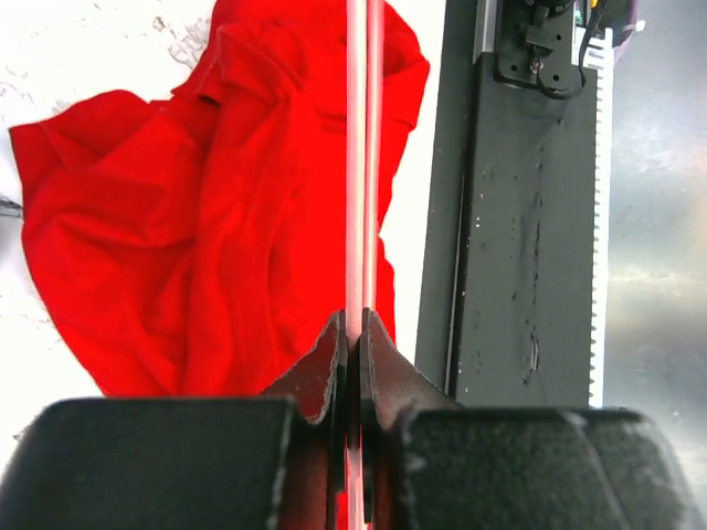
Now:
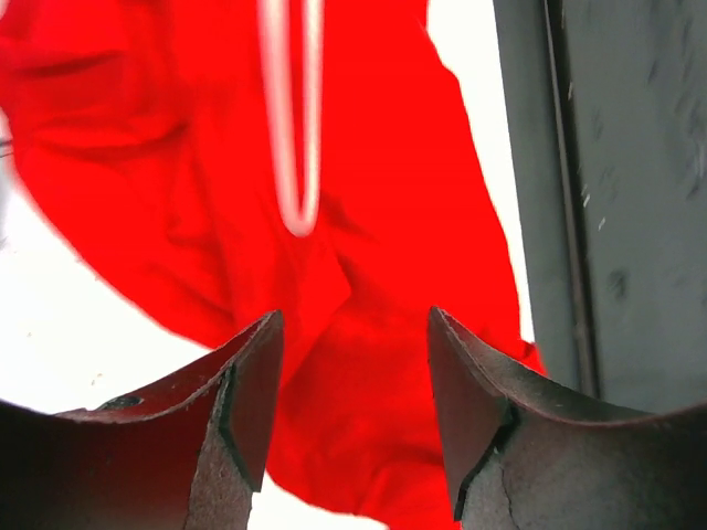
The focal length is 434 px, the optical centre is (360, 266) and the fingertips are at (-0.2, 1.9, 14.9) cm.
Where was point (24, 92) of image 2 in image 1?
[67, 181]
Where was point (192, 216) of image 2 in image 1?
[171, 315]
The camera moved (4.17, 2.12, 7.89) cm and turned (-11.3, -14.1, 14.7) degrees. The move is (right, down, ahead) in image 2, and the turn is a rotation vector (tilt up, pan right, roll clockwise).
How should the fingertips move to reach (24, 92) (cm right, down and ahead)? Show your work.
In image 1: (67, 181)
Lens distortion: small
With the camera's turn undone = (67, 181) rotated by (11.3, 14.1, -14.7) degrees = (173, 165)
Shift in x = 173 − 24 = 149 px
Pixels from centre = 173 − 360 = -187 px
Depth = (focal length × move right − pixels from centre × move ahead) / shift = (434 × 4.17 − (-187) × 7.89) / 149 = (1809.78 − (-1475.43)) / 149 = 3285.21 / 149 = 22.0 cm
Right of the camera ≈ -17.2 cm
Down from the camera ≈ -9.0 cm
From the fingertips = (right, down, depth) − fingertips = (-17.2, -9.0, 22.0) − (-0.2, 1.9, 14.9) = (-17.0, -10.9, 7.1) cm
Would closing now pinch that exact spot? no
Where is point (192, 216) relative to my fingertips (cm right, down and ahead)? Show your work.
In image 1: (171, 315)
Lens distortion: small
With the camera's turn undone = (171, 315) rotated by (11.3, 14.1, -14.7) degrees = (295, 259)
Shift in x = 295 − 192 = 103 px
Pixels from centre = 295 − 360 = -65 px
Depth = (focal length × move right − pixels from centre × move ahead) / shift = (434 × 4.17 − (-65) × 7.89) / 103 = (1809.78 − (-512.85)) / 103 = 2322.63 / 103 = 22.5 cm
Right of the camera = (x − centre x) × depth / focal length = (192 − 360) × 22.5 / 434 = -8.7 cm
Down from the camera = (y − centre y) × depth / focal length = (216 − 266) × 22.5 / 434 = -2.6 cm
From the fingertips = (right, down, depth) − fingertips = (-8.7, -2.6, 22.5) − (-0.2, 1.9, 14.9) = (-8.5, -4.5, 7.6) cm
Would closing now pinch that exact spot? no
